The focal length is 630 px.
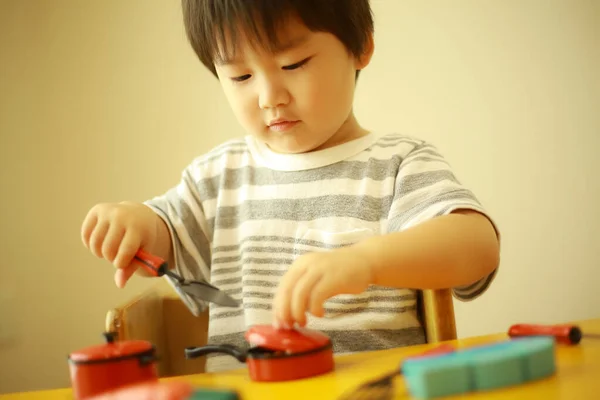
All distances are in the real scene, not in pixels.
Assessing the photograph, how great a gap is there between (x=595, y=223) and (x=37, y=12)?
118 centimetres

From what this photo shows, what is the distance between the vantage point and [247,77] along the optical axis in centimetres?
73

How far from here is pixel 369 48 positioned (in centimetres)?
81

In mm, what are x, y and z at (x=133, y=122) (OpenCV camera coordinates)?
(-336, -156, 1272)

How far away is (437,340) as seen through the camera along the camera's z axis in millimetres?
674

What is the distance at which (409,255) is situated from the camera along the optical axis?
0.56 m

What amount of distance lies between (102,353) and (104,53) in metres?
0.93

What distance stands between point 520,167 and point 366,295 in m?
0.66

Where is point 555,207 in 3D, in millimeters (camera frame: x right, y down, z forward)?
(515, 15, 1271)

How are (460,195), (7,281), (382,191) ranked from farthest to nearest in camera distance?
1. (7,281)
2. (382,191)
3. (460,195)

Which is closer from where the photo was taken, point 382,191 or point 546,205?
point 382,191

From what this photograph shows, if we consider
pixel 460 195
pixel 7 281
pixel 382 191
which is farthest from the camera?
pixel 7 281

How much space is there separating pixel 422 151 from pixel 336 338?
0.83ft

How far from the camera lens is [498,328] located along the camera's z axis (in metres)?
1.30

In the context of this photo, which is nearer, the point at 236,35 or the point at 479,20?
the point at 236,35

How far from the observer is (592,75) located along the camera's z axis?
125 cm

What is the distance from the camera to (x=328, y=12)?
71cm

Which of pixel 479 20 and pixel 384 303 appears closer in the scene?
pixel 384 303

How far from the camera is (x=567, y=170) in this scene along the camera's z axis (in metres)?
1.27

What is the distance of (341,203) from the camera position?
792 millimetres

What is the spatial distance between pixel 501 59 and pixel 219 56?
75 cm

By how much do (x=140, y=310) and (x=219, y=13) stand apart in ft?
1.20

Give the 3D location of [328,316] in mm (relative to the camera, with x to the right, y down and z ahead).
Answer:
(34, 139, 753)
